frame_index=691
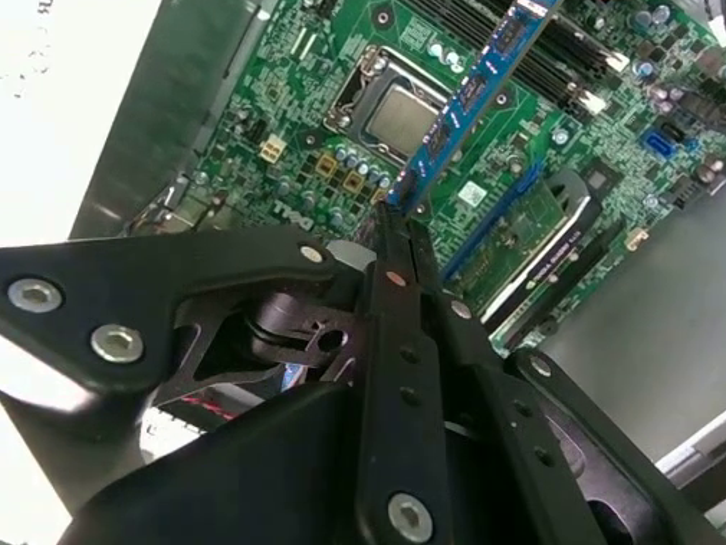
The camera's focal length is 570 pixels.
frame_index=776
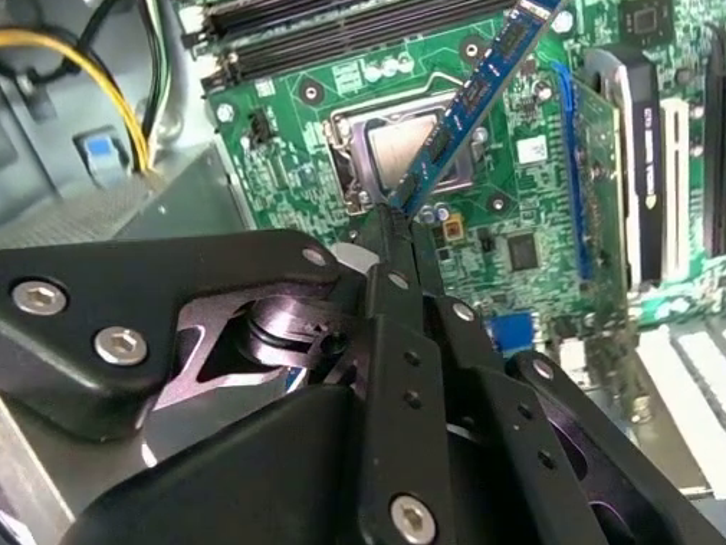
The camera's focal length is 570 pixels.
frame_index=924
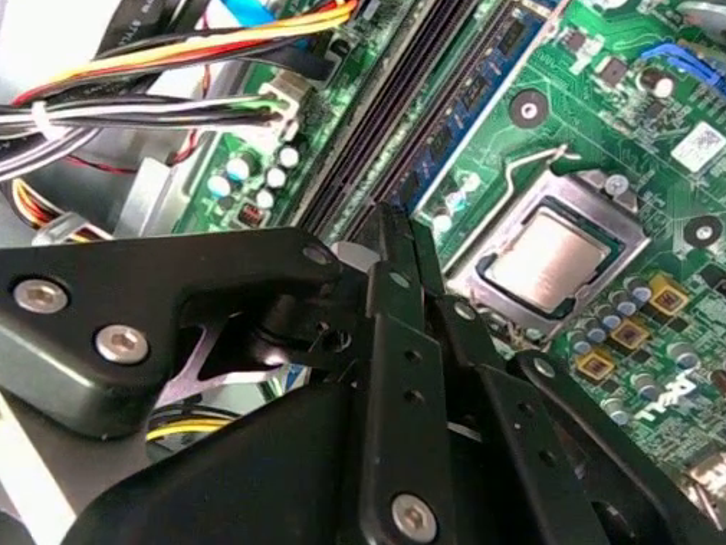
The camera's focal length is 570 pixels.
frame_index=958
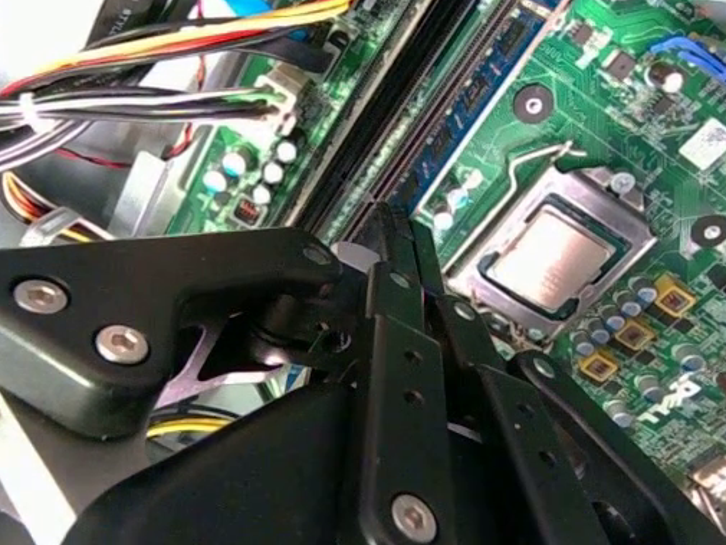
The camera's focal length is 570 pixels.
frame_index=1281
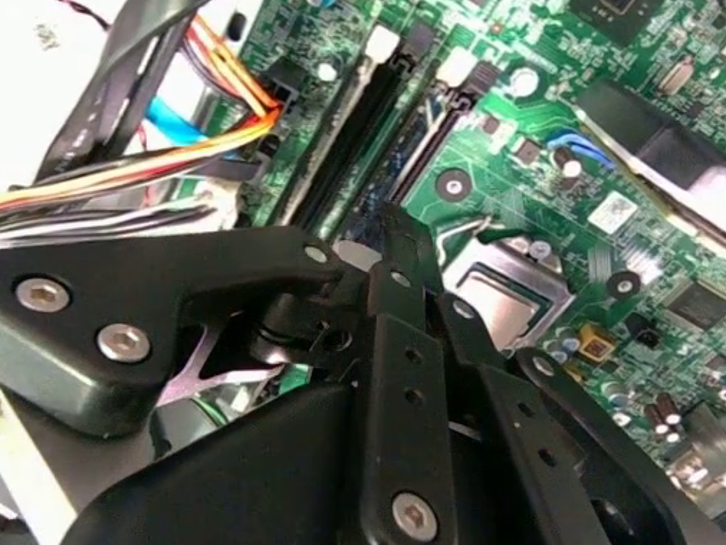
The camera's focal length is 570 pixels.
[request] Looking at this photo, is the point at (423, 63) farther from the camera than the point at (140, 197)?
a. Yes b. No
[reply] b. No
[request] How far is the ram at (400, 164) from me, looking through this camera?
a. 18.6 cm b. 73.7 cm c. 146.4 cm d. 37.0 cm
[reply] a. 18.6 cm
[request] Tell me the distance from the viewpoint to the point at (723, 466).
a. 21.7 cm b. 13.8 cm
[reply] a. 21.7 cm
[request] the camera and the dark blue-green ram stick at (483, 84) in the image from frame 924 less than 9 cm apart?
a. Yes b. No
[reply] b. No
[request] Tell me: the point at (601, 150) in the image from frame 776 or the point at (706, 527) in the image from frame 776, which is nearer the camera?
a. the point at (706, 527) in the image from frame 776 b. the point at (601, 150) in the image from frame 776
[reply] a. the point at (706, 527) in the image from frame 776
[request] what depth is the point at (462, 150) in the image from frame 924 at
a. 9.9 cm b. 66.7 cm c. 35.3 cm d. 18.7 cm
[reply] d. 18.7 cm
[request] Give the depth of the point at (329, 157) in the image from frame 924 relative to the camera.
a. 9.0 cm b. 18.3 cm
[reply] b. 18.3 cm
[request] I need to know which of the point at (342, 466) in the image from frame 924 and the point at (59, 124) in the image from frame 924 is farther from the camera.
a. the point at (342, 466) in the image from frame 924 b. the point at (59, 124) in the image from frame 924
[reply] b. the point at (59, 124) in the image from frame 924
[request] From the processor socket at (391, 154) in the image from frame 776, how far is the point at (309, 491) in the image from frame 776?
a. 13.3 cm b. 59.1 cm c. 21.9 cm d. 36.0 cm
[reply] c. 21.9 cm
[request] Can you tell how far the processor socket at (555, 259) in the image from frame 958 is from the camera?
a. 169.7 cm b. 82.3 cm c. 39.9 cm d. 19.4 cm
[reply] d. 19.4 cm
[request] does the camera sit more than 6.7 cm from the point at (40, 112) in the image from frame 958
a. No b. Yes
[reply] b. Yes
